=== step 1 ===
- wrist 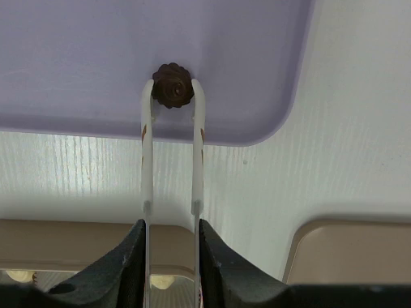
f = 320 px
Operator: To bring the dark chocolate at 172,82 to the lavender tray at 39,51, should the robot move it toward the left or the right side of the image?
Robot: left
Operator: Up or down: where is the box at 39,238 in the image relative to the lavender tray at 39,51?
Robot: down
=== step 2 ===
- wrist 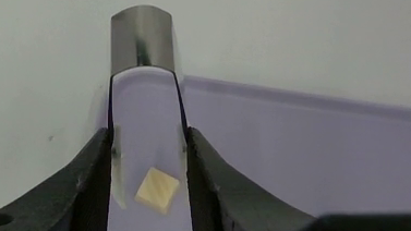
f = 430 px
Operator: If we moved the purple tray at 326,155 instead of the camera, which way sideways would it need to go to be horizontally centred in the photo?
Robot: left
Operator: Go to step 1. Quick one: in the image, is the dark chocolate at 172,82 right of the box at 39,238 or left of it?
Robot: right
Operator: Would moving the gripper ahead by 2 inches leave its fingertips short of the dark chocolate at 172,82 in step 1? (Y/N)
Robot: Y
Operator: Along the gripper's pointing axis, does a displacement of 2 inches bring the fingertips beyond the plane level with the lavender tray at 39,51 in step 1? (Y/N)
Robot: N
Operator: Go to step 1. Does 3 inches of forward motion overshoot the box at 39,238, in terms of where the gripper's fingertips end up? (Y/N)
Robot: Y
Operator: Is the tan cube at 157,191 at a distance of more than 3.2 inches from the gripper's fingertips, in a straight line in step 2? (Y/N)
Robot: Y
